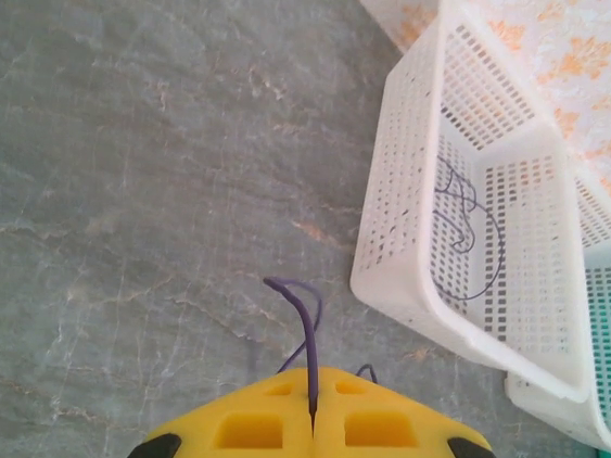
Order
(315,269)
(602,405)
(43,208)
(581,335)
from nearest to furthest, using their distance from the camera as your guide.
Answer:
(43,208) → (315,269) → (581,335) → (602,405)

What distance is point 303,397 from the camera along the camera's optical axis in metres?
0.077

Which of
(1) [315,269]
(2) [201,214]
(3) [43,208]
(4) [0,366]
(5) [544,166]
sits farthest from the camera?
(5) [544,166]

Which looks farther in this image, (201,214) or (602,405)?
(602,405)

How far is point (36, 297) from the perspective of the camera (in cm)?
21.9

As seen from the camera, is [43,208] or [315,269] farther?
[315,269]

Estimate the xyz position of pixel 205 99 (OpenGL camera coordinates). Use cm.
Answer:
(-7.5, 9.8, -32.1)

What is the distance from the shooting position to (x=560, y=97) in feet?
1.712

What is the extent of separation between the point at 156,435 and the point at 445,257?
0.439 metres

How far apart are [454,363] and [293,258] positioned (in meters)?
0.225

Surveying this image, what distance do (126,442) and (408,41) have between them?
20.01 inches

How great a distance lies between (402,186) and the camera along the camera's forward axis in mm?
330

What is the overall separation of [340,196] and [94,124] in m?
0.209

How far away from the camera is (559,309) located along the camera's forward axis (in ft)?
1.412

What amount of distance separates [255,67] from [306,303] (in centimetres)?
20.2

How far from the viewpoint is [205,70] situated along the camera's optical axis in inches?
12.92

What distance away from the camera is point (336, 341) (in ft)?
1.131

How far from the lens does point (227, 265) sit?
0.976 feet

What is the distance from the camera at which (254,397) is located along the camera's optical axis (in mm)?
76

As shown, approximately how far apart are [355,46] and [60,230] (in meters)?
0.366

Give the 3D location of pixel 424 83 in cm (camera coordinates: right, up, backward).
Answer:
(10.2, 12.5, -36.5)

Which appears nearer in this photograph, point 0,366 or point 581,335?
point 0,366

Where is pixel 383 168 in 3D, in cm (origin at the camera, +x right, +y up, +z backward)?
(7.0, 5.4, -38.4)
